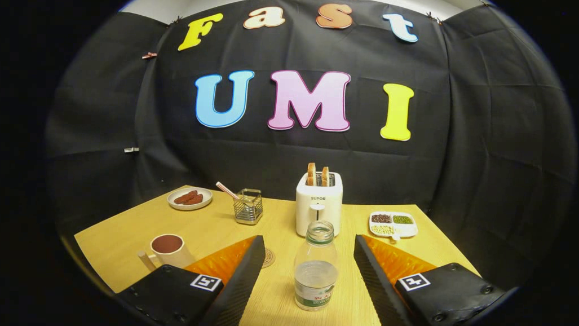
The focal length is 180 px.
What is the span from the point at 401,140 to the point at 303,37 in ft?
2.455

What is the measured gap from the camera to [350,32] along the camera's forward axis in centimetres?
66.8

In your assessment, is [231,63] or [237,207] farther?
[231,63]

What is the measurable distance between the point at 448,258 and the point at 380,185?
521 millimetres

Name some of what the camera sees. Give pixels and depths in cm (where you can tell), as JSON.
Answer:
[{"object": "toaster", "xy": [318, 202], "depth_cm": 44.2}, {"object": "coaster", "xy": [269, 258]}, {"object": "table", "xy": [279, 313]}, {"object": "cup", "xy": [168, 250]}, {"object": "small wire holder", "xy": [248, 206]}, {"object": "divided dish", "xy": [393, 224], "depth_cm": 45.7}]

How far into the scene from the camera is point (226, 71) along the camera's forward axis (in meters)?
0.797

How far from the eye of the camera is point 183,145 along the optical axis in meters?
0.901

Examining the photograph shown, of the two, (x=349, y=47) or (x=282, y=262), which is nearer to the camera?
(x=282, y=262)

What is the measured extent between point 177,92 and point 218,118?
1.287 ft

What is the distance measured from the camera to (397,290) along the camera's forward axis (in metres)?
0.057

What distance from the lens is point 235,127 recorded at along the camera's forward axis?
0.827 meters

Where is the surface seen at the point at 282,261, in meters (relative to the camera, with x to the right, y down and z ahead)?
(-0.022, 0.250, 0.357)

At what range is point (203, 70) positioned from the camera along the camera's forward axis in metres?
0.819

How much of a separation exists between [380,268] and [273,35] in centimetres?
106.1

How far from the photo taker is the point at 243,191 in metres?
0.605

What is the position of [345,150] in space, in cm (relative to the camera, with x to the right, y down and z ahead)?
(23.9, -6.0, 76.1)

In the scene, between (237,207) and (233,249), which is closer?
(233,249)

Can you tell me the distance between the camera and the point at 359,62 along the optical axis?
69.2 centimetres
